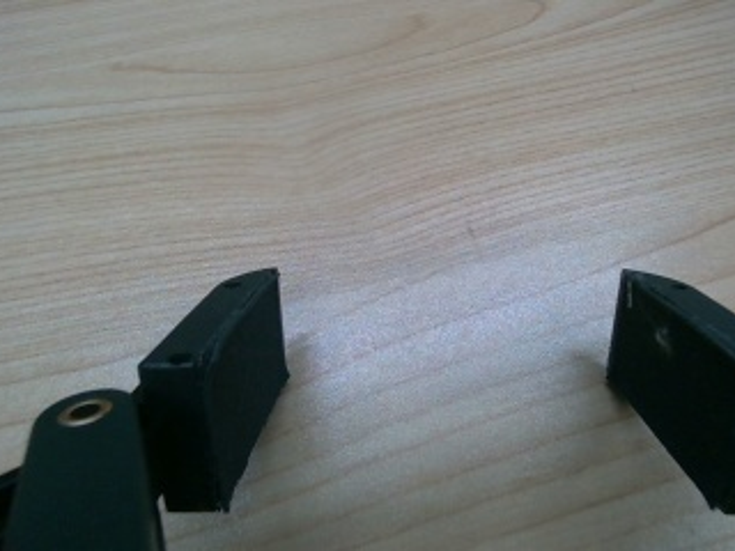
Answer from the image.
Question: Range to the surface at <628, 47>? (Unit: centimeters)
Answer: 15.3 centimeters

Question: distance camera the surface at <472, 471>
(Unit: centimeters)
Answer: 9.5 centimeters

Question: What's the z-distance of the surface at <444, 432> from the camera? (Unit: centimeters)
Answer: 9.9 centimeters

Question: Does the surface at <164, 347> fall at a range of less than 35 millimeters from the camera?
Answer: No

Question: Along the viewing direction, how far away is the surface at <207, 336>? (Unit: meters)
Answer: 0.071 meters

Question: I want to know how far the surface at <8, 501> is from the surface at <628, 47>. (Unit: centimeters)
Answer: 18.5 centimeters

